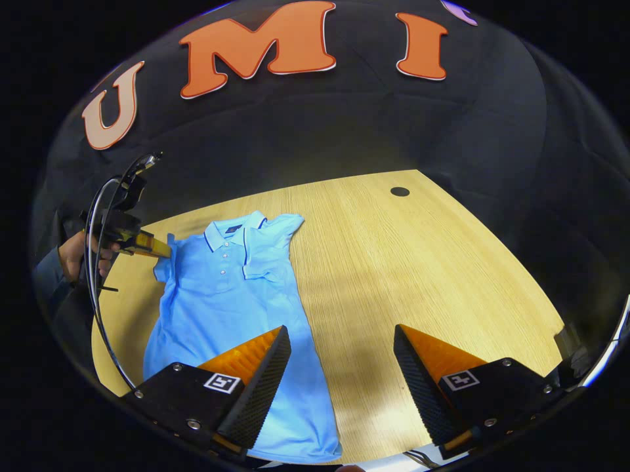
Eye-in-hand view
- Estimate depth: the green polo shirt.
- There isn't a green polo shirt in this view.
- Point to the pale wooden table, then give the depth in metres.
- 415,262, 0.322 meters
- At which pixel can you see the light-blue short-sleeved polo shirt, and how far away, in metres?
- 224,308, 0.300 meters
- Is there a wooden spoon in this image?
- No.
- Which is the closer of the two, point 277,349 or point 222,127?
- Point 277,349.
